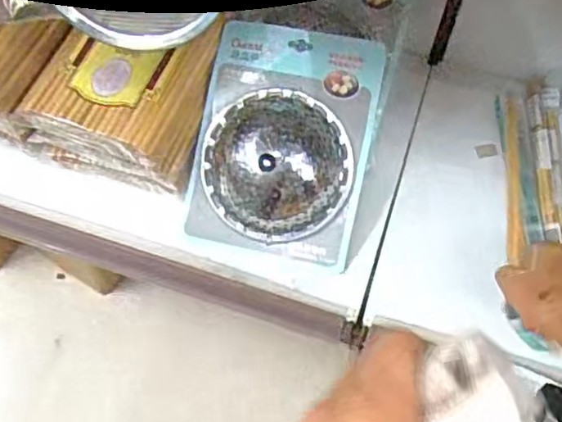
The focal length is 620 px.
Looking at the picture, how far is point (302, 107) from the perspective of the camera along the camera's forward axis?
1.949ft

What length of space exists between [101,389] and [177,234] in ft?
0.80

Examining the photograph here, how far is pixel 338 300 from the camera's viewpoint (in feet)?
1.95

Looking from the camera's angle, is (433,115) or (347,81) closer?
(347,81)

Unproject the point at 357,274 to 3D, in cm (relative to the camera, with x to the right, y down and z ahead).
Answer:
(7.5, 6.2, 60.7)

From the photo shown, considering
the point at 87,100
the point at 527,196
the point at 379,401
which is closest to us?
the point at 379,401

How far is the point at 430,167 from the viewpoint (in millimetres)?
729

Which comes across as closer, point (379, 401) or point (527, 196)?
point (379, 401)

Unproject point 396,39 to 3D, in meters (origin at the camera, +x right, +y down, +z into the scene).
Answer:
(0.119, -0.176, 0.637)

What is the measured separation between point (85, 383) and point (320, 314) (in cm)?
31.9

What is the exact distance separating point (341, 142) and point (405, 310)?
0.22 metres

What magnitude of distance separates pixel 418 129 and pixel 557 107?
157 millimetres

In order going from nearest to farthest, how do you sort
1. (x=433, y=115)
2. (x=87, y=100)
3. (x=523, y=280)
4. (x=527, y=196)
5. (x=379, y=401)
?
(x=379, y=401), (x=523, y=280), (x=87, y=100), (x=527, y=196), (x=433, y=115)

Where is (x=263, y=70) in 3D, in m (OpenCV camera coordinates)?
(-0.018, -0.138, 0.617)

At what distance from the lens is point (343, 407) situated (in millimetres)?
223

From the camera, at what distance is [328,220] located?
609mm

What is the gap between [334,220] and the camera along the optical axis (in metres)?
0.61

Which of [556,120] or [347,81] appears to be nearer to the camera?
[347,81]

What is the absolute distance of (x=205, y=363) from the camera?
75.0 cm

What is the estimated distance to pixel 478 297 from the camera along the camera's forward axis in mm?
696

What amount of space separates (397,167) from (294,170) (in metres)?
0.14

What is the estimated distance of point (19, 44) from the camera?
0.59 m

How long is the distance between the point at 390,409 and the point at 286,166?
1.246ft
